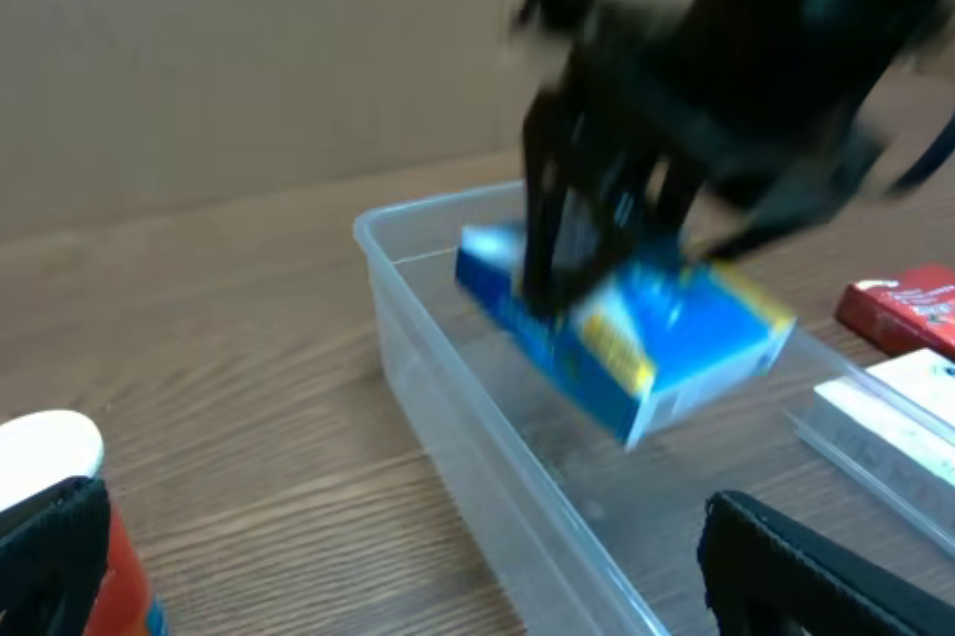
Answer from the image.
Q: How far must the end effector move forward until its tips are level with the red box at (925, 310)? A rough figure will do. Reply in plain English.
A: Approx. 25cm.
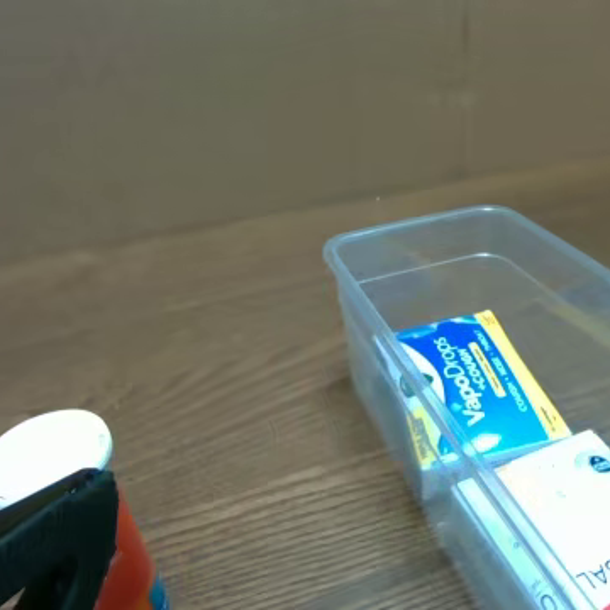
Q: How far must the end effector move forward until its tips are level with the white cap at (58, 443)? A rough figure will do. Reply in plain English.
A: Approx. 5cm.
